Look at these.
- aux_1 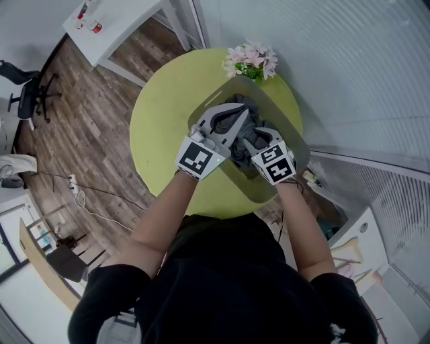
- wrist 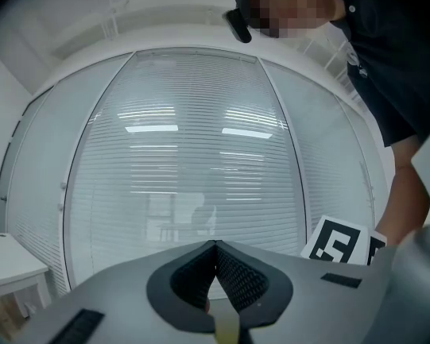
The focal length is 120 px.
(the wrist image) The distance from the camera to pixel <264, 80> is seventy-four centimetres.
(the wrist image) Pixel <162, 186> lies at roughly forty-two centimetres from the camera.
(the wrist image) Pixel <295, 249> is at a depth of forty centimetres.
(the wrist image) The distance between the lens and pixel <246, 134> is fifty-four centimetres.
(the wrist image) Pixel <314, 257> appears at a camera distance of ten centimetres.
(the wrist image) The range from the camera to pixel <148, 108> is fifty-two centimetres.
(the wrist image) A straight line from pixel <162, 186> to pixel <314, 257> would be forty-five centimetres long.
